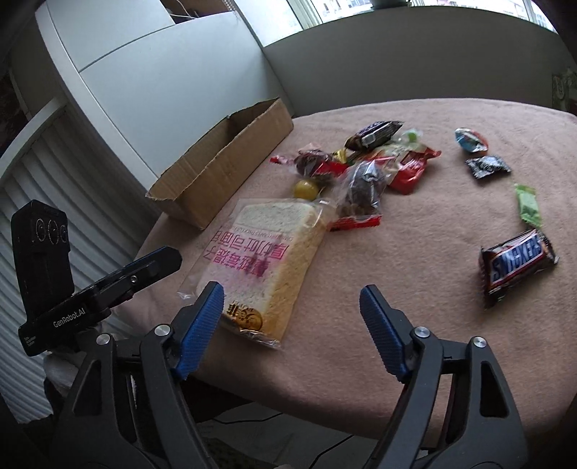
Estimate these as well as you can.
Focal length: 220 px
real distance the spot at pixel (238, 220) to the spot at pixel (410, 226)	5 inches
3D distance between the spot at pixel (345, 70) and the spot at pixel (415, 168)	26 inches
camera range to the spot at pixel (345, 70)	24 inches
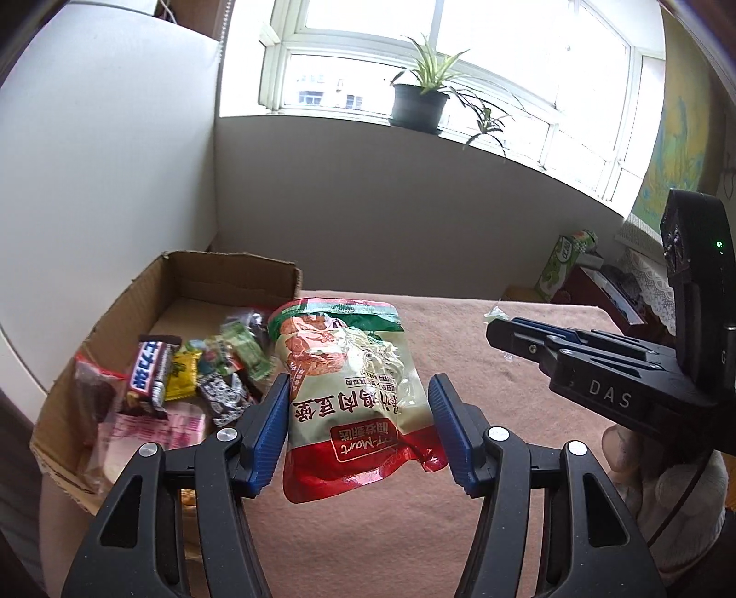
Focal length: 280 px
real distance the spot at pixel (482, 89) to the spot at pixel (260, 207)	52 inches
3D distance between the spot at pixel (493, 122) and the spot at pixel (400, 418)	23 inches
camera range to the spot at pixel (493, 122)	17 inches
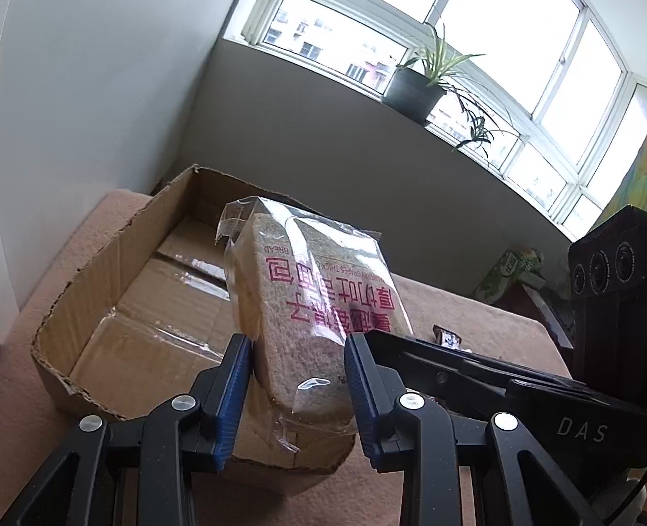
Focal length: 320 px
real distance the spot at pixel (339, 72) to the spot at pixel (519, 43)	43 inches
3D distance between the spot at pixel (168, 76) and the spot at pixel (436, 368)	19 inches
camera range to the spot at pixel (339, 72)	51 inches
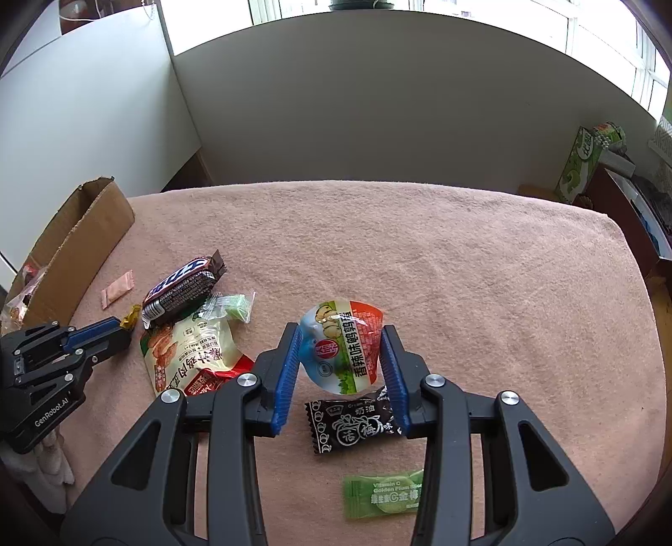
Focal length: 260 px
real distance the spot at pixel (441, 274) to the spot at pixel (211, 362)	6 inches
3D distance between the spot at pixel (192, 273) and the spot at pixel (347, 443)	6 inches
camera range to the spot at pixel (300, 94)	20 inches
